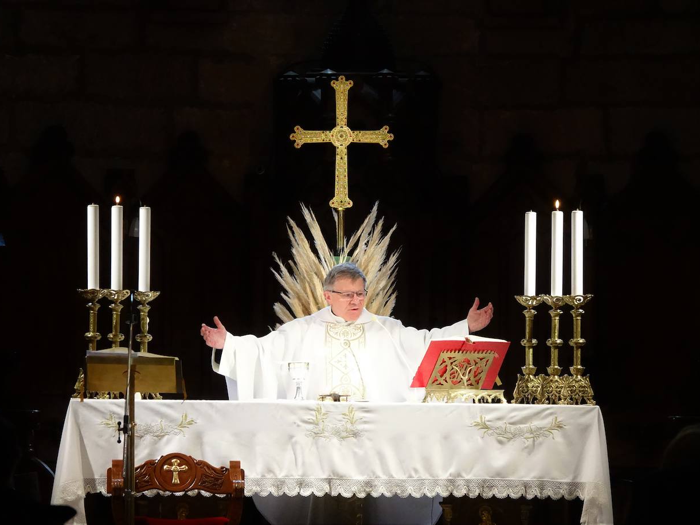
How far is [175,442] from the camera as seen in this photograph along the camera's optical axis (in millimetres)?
12036

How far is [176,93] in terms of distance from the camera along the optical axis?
17.5 m

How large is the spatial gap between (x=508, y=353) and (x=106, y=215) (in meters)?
3.17

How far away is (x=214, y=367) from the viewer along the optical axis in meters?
13.5

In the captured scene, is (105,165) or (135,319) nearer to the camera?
(135,319)

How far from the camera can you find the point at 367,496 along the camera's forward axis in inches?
545

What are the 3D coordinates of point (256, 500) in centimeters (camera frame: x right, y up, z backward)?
(-57, -145, -1391)

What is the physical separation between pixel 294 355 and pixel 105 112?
4116 millimetres

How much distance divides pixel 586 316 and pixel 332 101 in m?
2.48

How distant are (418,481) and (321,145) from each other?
5.77 meters

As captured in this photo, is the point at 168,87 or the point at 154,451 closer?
the point at 154,451

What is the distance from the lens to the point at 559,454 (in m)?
12.0

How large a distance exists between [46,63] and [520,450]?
22.3 ft

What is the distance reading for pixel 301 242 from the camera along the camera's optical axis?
48.8ft

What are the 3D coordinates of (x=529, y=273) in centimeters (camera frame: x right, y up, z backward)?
(101, -6, -1287)

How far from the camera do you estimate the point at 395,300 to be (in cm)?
1683

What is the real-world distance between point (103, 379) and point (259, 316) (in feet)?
17.4

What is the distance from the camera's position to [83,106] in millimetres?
17414

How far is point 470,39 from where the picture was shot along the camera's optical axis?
1760cm

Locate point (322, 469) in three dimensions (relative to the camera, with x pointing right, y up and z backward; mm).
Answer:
(-144, -1084, -11945)

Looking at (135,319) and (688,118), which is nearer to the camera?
(135,319)
